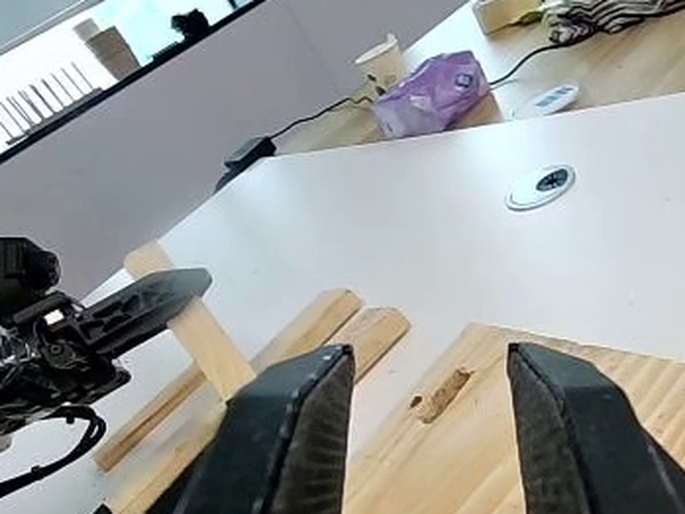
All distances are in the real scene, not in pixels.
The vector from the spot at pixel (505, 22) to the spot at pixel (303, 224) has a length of 618 mm.
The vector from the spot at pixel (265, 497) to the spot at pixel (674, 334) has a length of 276 mm.
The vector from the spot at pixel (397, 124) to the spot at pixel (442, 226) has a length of 317 mm.
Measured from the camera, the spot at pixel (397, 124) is 799 mm away.
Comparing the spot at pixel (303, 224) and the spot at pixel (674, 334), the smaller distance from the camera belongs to the spot at pixel (674, 334).
